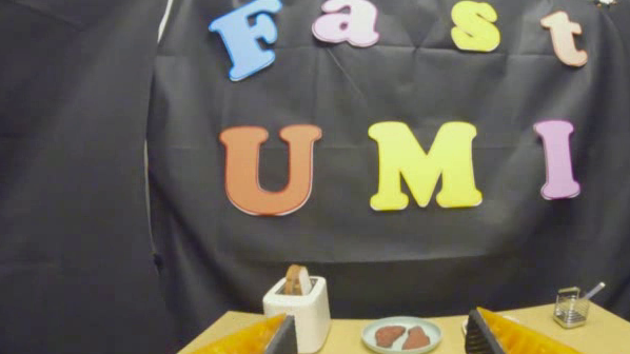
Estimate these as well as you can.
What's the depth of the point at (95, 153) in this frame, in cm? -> 83.8 cm
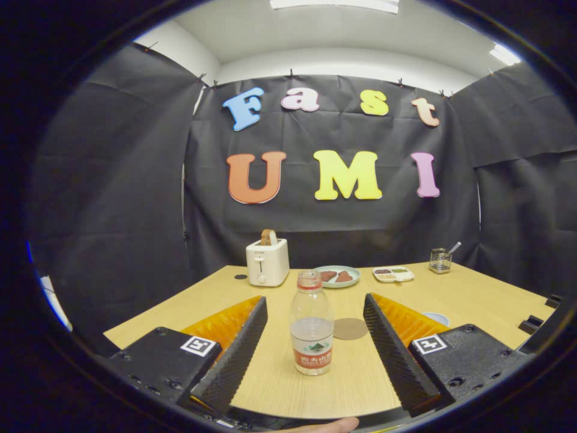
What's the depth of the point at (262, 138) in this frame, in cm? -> 98.9 cm
